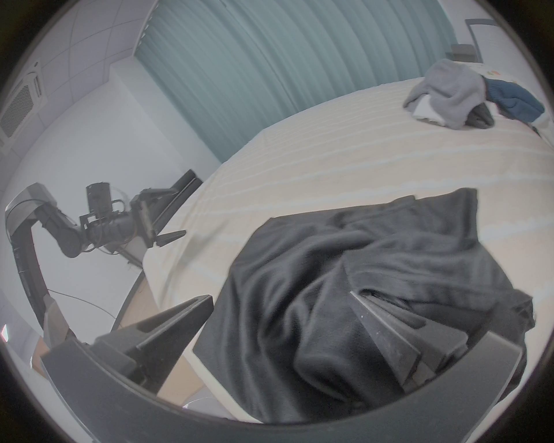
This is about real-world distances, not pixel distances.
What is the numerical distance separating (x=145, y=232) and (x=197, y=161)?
90.25 inches

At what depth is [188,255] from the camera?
0.327 meters

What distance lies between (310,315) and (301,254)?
0.154ft

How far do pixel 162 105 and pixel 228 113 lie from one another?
1.184 meters

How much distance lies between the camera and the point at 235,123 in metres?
1.632

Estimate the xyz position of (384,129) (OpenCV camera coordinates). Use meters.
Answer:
(0.241, -0.206, 0.255)

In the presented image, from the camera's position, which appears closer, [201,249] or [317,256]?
[317,256]

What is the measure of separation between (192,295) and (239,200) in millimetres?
250

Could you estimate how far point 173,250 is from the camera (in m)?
0.409

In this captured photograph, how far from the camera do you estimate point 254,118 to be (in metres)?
1.490

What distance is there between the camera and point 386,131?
245 millimetres

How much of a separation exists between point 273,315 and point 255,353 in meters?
0.037

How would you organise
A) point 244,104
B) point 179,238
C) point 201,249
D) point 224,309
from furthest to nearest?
point 244,104 > point 179,238 > point 201,249 > point 224,309

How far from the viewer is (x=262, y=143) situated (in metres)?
0.791

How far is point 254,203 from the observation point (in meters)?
0.326

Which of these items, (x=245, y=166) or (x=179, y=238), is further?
(x=245, y=166)

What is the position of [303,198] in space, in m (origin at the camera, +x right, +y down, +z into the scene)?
(0.045, -0.038, 0.242)

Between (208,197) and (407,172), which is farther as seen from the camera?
(208,197)

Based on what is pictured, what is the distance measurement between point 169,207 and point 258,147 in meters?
1.788

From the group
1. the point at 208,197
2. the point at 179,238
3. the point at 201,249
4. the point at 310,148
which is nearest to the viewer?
the point at 201,249

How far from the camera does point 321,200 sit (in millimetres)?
218

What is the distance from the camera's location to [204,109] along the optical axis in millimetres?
1580

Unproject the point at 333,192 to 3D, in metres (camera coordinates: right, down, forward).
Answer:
(0.085, -0.044, 0.215)
